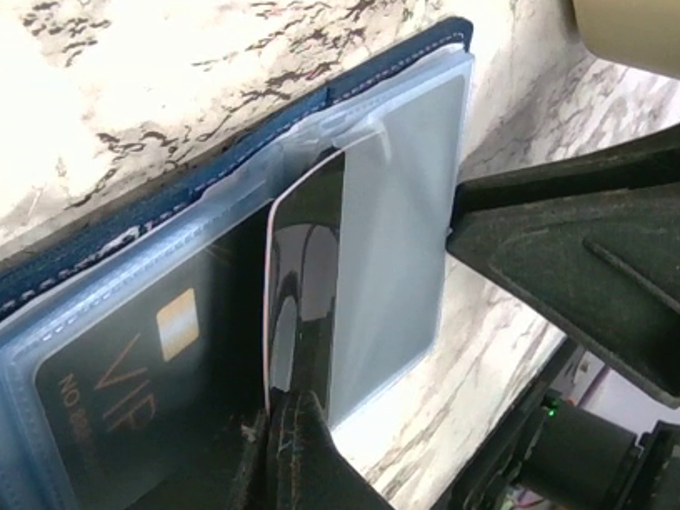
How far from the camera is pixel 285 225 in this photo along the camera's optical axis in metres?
0.14

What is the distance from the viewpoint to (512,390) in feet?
1.35

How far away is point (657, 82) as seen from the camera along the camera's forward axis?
417mm

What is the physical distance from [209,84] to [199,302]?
36 mm

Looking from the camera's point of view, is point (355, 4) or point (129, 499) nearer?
point (129, 499)

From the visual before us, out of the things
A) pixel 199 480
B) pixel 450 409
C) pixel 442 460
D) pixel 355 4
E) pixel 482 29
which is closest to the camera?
pixel 199 480

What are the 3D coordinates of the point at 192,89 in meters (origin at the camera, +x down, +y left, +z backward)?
(-0.026, 0.024, -0.117)

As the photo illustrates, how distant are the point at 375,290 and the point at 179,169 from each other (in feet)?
0.25

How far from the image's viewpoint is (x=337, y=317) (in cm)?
17.1

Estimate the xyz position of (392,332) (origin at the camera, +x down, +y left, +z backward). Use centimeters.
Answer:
(2.2, -1.4, -20.1)

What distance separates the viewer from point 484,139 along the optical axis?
9.07 inches

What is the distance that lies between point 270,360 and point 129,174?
52 millimetres

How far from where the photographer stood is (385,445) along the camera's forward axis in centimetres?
26.3

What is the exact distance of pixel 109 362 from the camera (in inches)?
4.28

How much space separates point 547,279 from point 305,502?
0.445ft

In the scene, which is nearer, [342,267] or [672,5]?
[342,267]

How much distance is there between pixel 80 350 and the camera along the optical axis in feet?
0.34

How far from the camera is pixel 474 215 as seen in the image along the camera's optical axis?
0.652 feet

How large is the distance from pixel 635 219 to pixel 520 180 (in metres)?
0.03

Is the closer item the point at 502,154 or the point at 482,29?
the point at 482,29

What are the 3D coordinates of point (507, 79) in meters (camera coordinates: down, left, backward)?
(-0.053, -0.051, -0.228)

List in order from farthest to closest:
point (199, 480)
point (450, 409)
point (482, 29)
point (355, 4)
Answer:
point (450, 409)
point (482, 29)
point (355, 4)
point (199, 480)

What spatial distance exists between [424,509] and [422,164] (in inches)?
8.82
